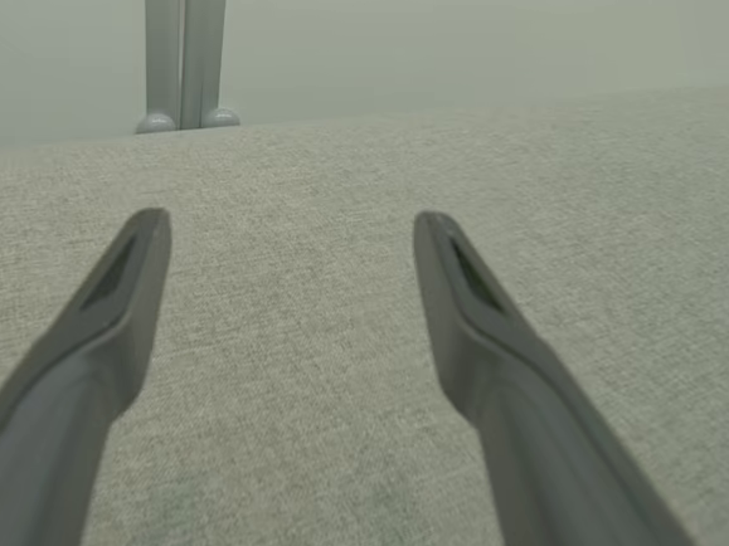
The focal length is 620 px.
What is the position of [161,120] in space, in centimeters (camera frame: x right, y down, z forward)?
(-19.9, -15.1, 57.7)

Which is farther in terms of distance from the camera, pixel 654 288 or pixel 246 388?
pixel 654 288

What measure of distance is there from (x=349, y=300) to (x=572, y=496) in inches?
5.31

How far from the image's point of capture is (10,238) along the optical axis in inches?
7.63

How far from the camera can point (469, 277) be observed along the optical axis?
0.307 feet

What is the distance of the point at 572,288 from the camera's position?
0.23 m

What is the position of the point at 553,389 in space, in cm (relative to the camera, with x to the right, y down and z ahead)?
(2.2, 1.3, 7.7)

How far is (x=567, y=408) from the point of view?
76mm

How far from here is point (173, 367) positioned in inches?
6.44

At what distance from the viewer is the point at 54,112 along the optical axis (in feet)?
1.70

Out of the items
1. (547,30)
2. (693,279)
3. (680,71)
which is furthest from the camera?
(680,71)

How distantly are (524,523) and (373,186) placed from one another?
0.20 m

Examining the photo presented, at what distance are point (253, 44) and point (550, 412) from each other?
57.4 cm

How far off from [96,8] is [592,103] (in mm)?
403

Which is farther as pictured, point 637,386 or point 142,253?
point 637,386

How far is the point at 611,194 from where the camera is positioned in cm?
29.7

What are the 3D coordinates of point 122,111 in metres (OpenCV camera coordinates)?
(-0.230, -0.154, 0.551)

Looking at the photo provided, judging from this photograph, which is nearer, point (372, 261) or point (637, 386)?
point (637, 386)

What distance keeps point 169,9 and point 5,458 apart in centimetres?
54.2

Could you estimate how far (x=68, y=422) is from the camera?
6.7cm

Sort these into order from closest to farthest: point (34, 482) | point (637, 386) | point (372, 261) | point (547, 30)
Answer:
point (34, 482)
point (637, 386)
point (372, 261)
point (547, 30)

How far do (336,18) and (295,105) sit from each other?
0.10 meters

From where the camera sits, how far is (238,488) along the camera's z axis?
0.14 metres
